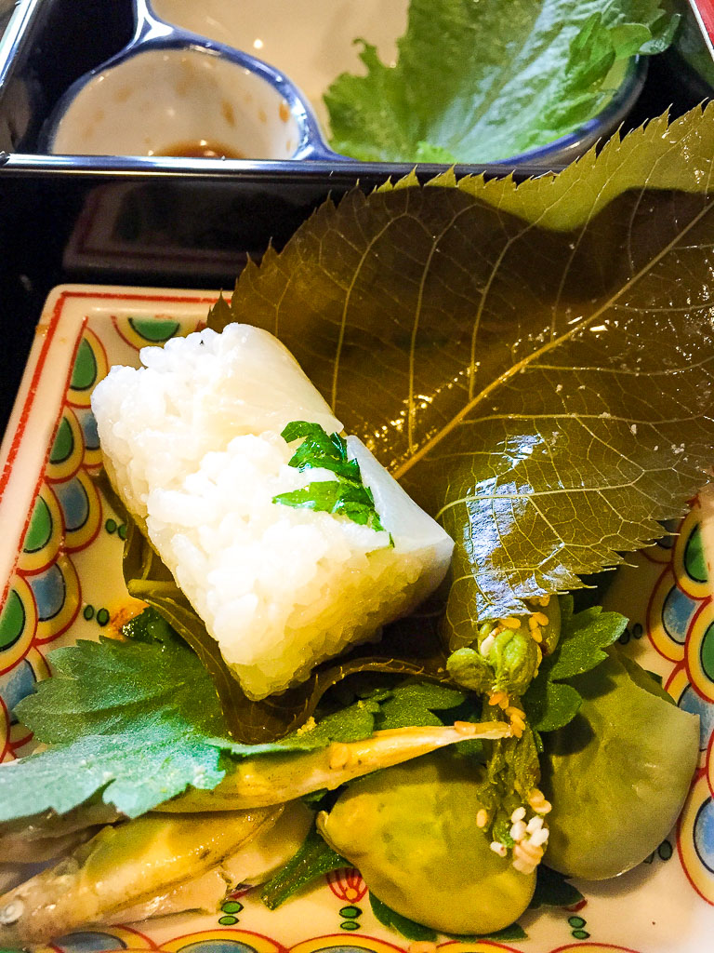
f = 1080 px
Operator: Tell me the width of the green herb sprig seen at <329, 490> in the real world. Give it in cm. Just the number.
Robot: 1.1
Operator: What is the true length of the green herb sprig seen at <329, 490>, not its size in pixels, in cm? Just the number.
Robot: 1.9
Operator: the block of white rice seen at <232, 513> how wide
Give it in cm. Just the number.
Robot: 2.8
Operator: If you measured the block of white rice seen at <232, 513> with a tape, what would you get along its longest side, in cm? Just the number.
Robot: 4.5
